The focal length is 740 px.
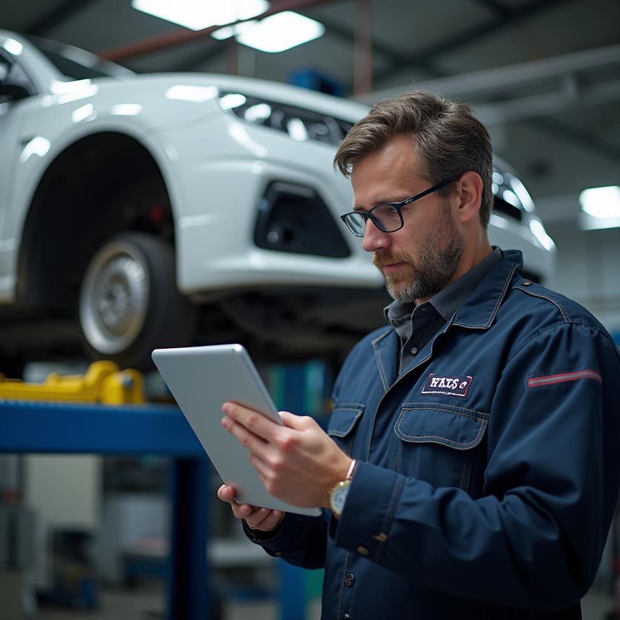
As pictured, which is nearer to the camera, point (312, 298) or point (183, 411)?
point (183, 411)

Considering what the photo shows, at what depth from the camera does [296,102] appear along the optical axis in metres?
2.34

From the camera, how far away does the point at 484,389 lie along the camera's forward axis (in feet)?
3.31

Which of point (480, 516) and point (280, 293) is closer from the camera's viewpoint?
point (480, 516)

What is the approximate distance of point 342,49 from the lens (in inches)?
292

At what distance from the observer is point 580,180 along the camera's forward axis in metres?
10.7

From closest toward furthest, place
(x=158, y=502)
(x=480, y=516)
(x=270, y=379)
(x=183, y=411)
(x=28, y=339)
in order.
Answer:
(x=480, y=516)
(x=183, y=411)
(x=28, y=339)
(x=270, y=379)
(x=158, y=502)

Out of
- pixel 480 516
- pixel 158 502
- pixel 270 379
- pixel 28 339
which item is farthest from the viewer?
pixel 158 502

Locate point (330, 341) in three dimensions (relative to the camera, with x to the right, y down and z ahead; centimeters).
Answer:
(8, 13, 298)

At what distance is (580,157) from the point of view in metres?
10.0

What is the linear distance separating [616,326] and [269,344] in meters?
9.34

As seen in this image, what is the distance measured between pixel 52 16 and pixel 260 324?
5453 mm

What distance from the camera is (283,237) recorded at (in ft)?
7.25

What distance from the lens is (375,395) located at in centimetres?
125

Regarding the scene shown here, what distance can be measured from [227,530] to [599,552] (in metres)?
6.96

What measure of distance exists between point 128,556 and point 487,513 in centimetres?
651

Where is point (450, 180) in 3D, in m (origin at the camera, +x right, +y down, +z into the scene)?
(0.22, -0.20, 1.15)

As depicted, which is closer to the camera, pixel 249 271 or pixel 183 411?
pixel 183 411

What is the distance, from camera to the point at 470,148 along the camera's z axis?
118 centimetres

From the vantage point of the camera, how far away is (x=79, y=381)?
2053 mm

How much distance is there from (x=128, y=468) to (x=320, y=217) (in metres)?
6.44

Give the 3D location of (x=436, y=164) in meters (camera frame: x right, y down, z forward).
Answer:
(0.19, -0.22, 1.14)

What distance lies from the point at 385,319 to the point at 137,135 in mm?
1011
